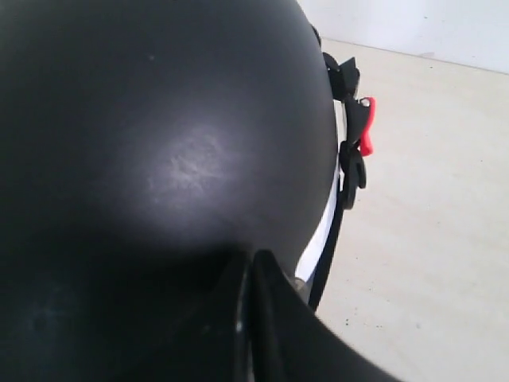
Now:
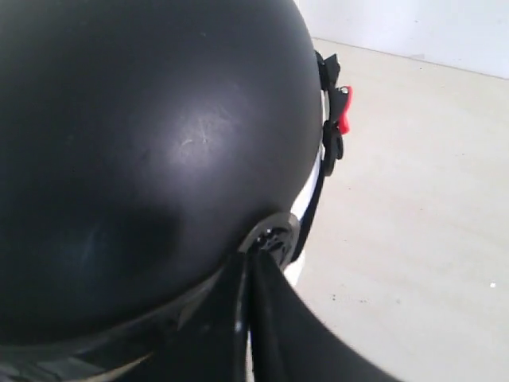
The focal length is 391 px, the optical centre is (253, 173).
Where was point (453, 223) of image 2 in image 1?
[474, 237]
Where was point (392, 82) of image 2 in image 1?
[402, 83]
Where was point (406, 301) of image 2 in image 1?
[425, 325]
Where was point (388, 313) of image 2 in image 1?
[407, 339]
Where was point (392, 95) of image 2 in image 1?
[402, 97]
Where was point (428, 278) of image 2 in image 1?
[449, 299]
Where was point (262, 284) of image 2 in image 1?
on the gripper
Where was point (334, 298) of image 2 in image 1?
[347, 323]
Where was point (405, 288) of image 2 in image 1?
[424, 311]
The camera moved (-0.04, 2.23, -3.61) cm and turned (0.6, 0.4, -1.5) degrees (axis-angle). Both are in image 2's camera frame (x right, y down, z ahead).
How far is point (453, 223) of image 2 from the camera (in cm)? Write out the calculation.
In image 1: (474, 237)
Lens distortion: small
With the camera's turn undone = (474, 237) rotated by (-0.6, -0.4, 1.5) degrees = (469, 247)
Parallax in y = 247 - 223 = 24 px
Pixels from centre = 247 - 173 = 74 px
Depth = (focal length * move down - pixels from centre * move ahead) / parallax = (391 * 2.23 - 74 * (-3.61)) / 24 = (871.93 - (-267.14)) / 24 = 1139.07 / 24 = 47.5 cm
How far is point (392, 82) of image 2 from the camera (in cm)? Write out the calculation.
In image 1: (402, 83)
Lens distortion: small
With the camera's turn undone = (402, 83) rotated by (-0.6, -0.4, 1.5) degrees = (401, 91)
Parallax in x = 401 - 392 = 9 px, too small to triangulate
Depth ≈ 60.4 cm
